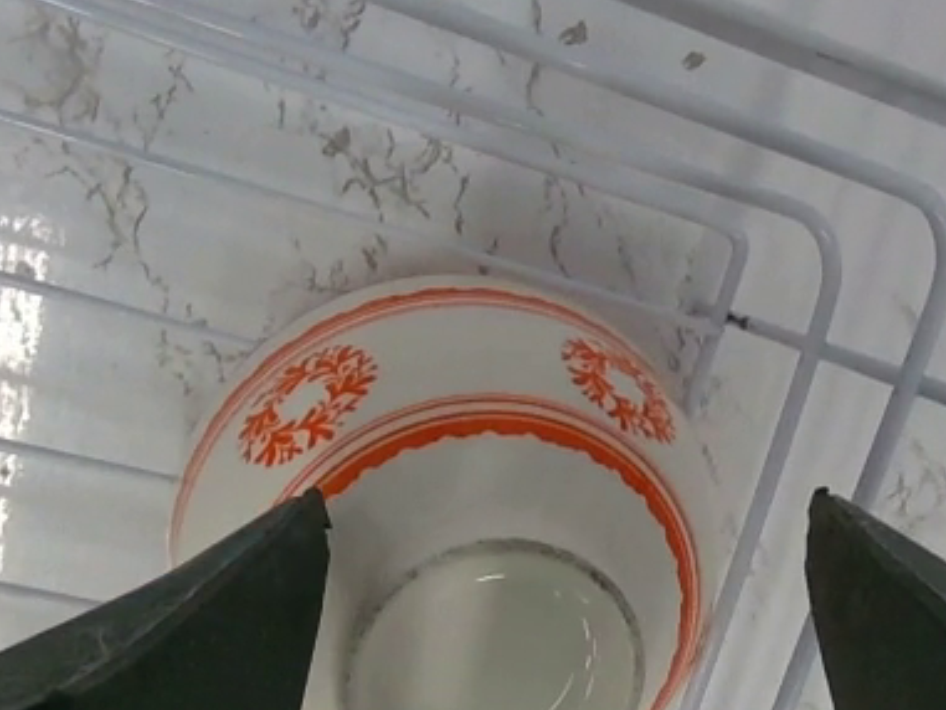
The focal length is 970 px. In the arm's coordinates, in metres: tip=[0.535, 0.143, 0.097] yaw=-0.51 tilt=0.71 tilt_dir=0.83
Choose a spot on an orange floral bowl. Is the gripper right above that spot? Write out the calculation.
Orange floral bowl: at (500, 458)
Spot straight below the gripper: (564, 522)
Error right in the picture ≈ -0.009 m
Error up in the picture ≈ 0.010 m
Picture right, in the arm's axes = (cos(yaw), sin(yaw)) = (cos(-0.51), sin(-0.51)) = (0.873, -0.488)
Picture up, in the arm's axes = (-sin(yaw), cos(yaw)) = (0.488, 0.873)
Move = error right × picture right + error up × picture up = -0.009 × (0.873, -0.488) + 0.010 × (0.488, 0.873) = (-0.003, 0.013) m
New position = tip + move = (0.535, 0.143) + (-0.003, 0.013) = (0.532, 0.156) m
Length of the move = √((-0.003)² + 0.013²) = 0.013 m
Lined up (within 0.02 m)? 0.013 < 0.02, so yes
